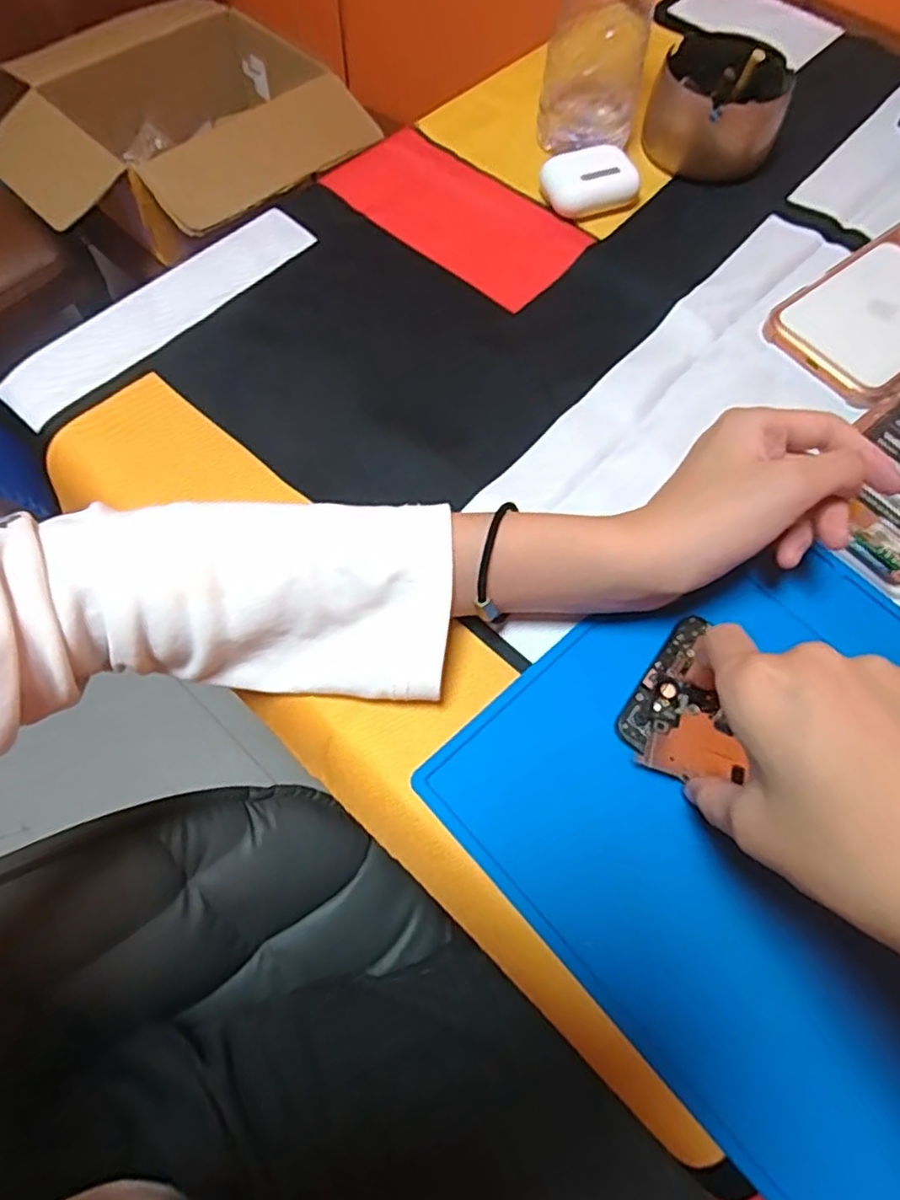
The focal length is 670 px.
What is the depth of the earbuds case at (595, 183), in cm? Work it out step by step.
Edges: (542, 194), (637, 170)
True size: about 6.3 cm
Apparent size = sqrt((637 - 542)^2 + (194 - 170)^2) = 98 px
Distance = focal length * true size / apparent size = 670 * 6.3 / 98 = 43.1 cm
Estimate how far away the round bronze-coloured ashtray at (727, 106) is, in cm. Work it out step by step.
Edges: (646, 106), (789, 106)
True size: about 9.6 cm
Apparent size = 789 - 646 = 143 px
Distance = focal length * true size / apparent size = 670 * 9.6 / 143 = 45.0 cm
